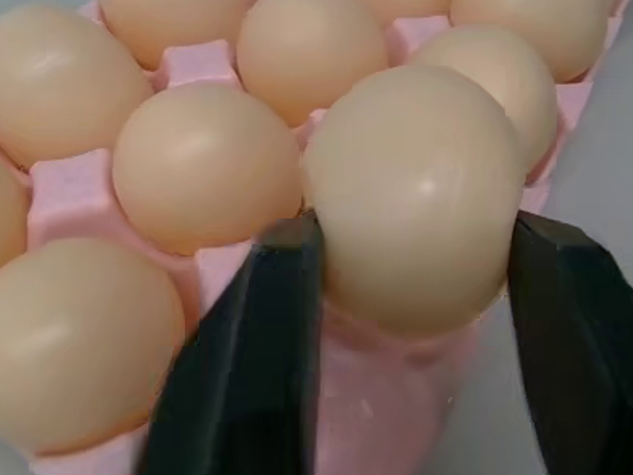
The egg at [408, 201] is how far from the camera? Tell me briefly. Approximately 9.6 centimetres.
